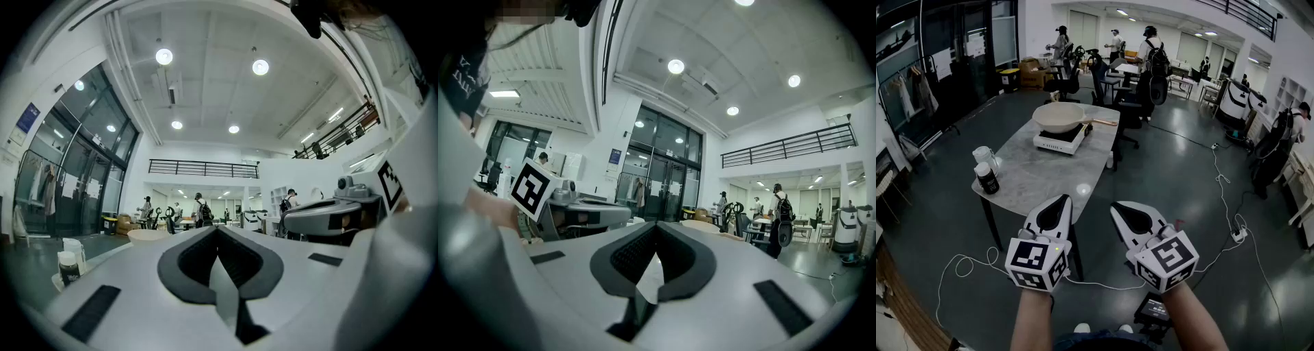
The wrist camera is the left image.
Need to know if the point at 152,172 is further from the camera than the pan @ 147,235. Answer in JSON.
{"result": true}

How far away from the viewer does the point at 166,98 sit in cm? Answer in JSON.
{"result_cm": 334}

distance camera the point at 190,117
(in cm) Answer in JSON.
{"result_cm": 502}

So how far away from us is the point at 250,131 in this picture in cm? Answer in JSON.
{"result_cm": 604}

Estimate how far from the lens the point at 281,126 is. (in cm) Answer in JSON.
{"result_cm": 550}

